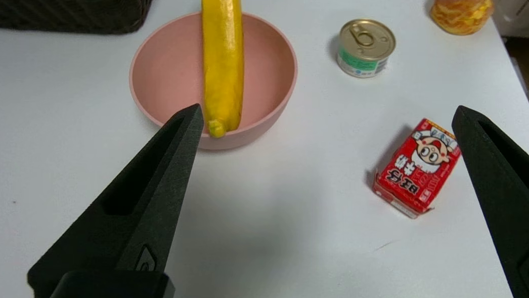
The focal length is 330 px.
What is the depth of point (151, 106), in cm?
31.0
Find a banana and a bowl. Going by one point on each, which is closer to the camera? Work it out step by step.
Banana: at (221, 42), depth ≈ 30.0 cm
Bowl: at (164, 68), depth ≈ 35.1 cm
Depths: 30.0 < 35.1
Closer to the camera: banana
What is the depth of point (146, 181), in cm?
8.6
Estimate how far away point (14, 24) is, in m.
0.390
